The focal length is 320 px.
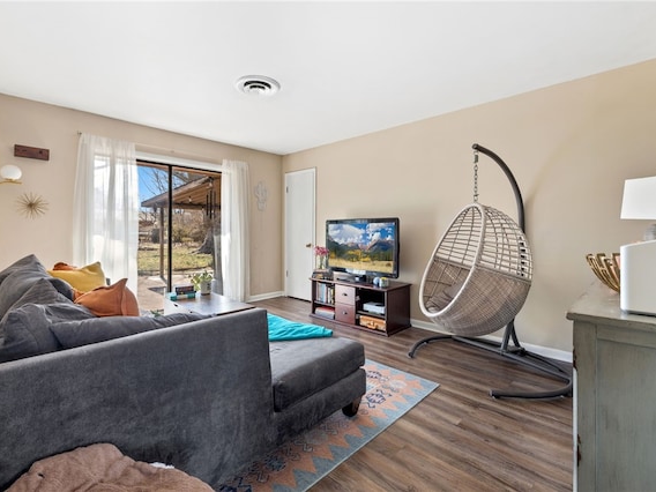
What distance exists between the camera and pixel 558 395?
2238mm

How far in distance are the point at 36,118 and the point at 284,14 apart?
299 cm

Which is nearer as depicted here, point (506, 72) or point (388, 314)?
point (506, 72)

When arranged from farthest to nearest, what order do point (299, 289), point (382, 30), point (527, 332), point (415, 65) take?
1. point (299, 289)
2. point (527, 332)
3. point (415, 65)
4. point (382, 30)

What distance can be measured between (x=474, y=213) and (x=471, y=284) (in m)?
0.90

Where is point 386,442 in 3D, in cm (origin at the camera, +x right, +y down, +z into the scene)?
(31, 107, 176)

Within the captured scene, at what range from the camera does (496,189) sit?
3.26 metres

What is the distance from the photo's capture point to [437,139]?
3644mm

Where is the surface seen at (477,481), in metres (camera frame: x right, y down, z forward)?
(0.68, 1.08, 1.51)

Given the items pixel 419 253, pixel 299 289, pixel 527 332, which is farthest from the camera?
pixel 299 289

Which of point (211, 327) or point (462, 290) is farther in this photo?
point (462, 290)

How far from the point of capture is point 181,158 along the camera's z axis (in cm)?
428

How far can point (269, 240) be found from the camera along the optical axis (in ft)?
17.6

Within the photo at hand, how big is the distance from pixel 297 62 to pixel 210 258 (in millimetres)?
3263

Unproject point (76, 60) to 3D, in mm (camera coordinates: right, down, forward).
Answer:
(-1940, -1428, 2389)

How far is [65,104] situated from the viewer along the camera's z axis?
3231mm

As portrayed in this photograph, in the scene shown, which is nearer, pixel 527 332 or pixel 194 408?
pixel 194 408

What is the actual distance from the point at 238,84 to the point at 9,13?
1.47 metres

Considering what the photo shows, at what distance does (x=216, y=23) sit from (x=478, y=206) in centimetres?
222

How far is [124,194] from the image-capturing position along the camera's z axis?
12.1ft

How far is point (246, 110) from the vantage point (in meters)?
3.40

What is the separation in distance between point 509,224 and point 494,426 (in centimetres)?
149

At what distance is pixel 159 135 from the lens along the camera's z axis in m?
4.05
